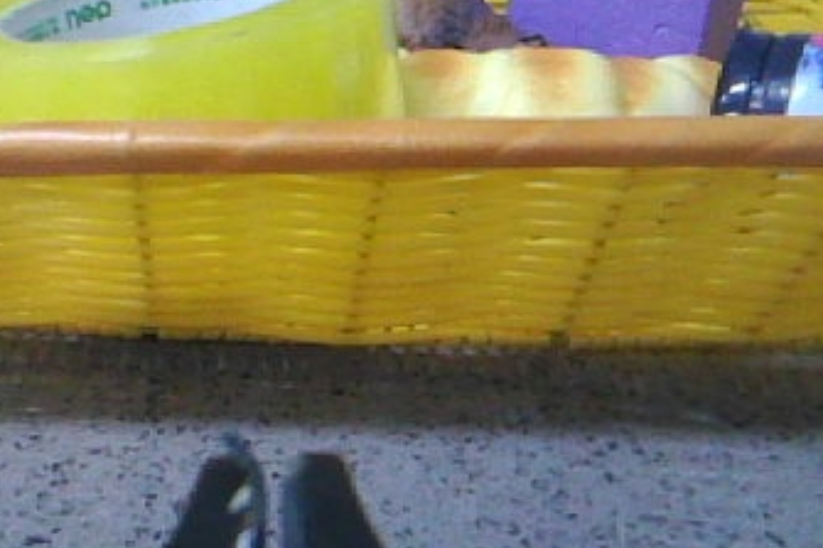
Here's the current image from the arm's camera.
Operator: Would the tape sit on the left once the photo is rotated through 180 degrees?
(A) no
(B) yes
Robot: A
Operator: Nudging the tape so it sits further from the image's vertical centre line means moving it which way, left or right?
(A) left
(B) right
Robot: A
